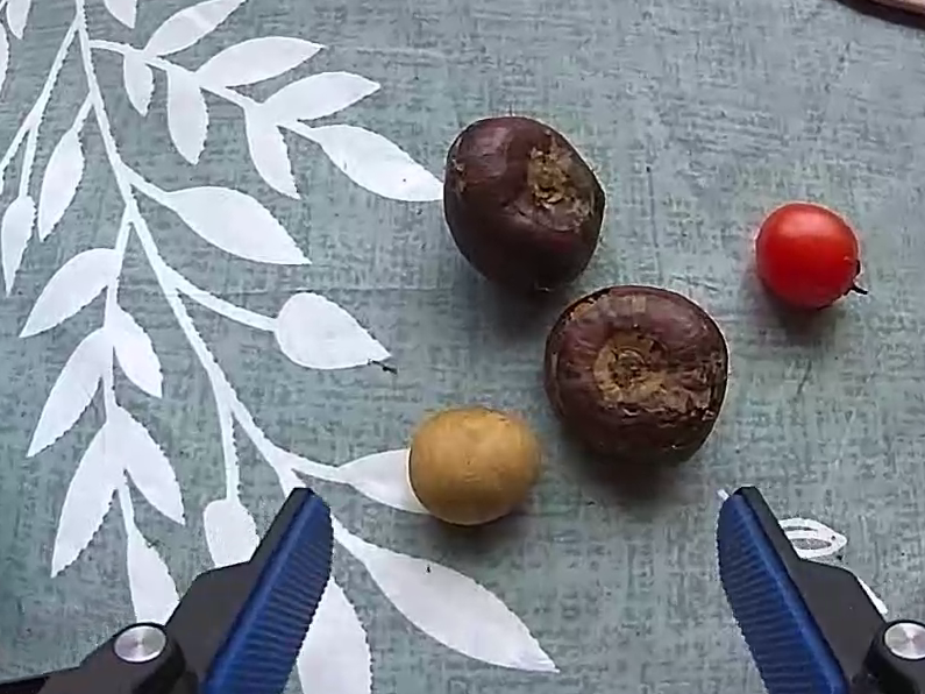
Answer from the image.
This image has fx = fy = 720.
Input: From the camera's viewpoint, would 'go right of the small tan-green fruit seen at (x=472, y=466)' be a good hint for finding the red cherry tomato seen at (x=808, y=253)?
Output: yes
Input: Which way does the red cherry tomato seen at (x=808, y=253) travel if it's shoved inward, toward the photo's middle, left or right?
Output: left
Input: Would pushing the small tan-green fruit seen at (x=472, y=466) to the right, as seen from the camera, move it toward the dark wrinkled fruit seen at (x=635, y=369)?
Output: yes
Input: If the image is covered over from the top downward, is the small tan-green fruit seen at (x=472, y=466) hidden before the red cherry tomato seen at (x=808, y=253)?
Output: no
